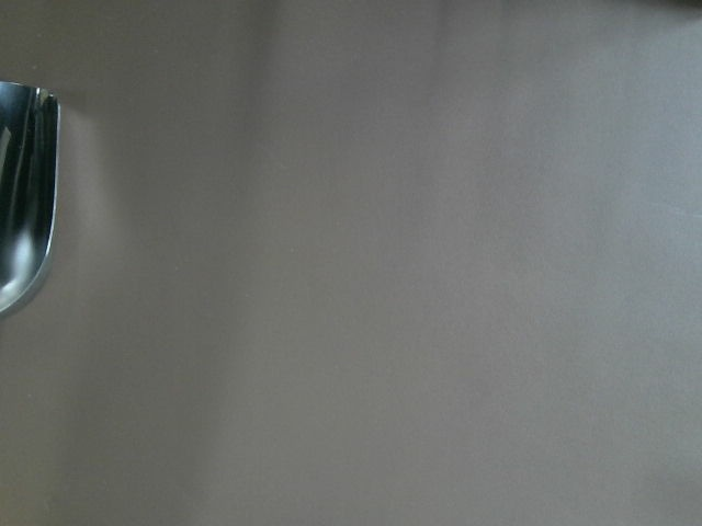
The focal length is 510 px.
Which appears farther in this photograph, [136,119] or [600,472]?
[600,472]

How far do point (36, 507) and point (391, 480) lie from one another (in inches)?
8.79

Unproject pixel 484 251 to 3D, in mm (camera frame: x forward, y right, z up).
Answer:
(324, 84, 6)

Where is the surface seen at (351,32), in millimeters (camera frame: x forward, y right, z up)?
(316, -1, 143)

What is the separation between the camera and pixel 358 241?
32.0 cm

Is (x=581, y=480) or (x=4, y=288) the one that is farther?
(x=581, y=480)

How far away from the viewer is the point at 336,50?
1.036ft

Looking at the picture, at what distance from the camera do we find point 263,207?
0.317 m

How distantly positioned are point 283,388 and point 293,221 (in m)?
0.106

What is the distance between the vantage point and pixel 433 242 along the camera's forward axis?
323 mm

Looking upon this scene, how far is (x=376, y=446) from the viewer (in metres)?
0.325

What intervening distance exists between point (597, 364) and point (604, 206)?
0.103 metres

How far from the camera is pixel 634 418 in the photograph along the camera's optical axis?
13.06 inches

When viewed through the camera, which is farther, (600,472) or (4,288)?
(600,472)

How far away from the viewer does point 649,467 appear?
33.3 centimetres

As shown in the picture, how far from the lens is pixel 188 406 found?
31.8 centimetres

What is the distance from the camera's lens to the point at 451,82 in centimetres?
32.0

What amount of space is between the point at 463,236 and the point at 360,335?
3.60 inches

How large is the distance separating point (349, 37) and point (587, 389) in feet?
0.892

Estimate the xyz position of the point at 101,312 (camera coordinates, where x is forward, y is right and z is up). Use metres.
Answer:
(0.314, -0.155, -0.032)

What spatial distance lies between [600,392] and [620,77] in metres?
0.204
